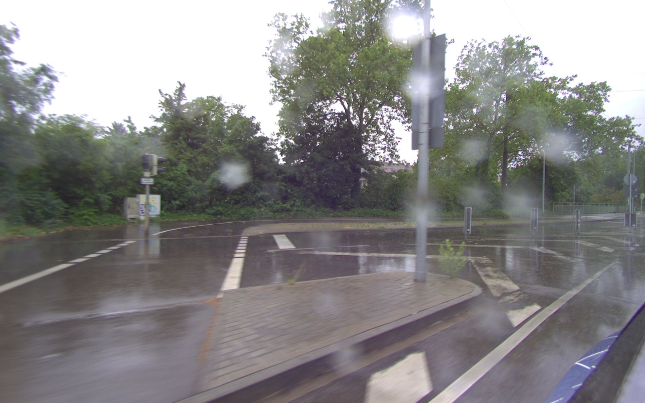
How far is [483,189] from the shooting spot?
29877 mm

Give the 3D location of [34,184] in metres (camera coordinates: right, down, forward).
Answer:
(-11.31, -0.50, 13.31)

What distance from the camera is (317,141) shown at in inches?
990

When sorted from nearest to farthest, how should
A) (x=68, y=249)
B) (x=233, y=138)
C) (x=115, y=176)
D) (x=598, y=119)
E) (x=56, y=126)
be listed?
(x=68, y=249) → (x=56, y=126) → (x=115, y=176) → (x=233, y=138) → (x=598, y=119)

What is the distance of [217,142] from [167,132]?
13.5 ft

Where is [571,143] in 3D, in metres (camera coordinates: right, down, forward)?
(25.32, -5.21, 33.32)

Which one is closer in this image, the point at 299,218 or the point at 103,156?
the point at 103,156

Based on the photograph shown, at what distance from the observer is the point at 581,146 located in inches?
1333

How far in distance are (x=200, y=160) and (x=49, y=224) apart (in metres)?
8.76

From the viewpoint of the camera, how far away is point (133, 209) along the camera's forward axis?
684 inches

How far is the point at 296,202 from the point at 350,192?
15.5 feet

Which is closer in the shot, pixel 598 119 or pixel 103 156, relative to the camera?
pixel 103 156

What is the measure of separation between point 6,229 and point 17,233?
332 mm

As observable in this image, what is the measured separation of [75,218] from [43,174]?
2.78 meters

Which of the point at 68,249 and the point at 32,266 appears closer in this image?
the point at 32,266

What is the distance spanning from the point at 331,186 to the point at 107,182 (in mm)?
13627

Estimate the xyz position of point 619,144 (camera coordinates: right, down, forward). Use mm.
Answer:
(26752, -4565, 29591)

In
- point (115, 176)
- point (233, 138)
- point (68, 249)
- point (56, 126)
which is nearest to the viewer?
point (68, 249)

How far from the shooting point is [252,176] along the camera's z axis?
77.8 ft

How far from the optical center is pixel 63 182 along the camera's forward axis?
51.9 ft

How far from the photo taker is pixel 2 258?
11.1m

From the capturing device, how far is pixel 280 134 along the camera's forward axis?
2409 cm

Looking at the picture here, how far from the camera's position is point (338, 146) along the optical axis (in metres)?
22.6
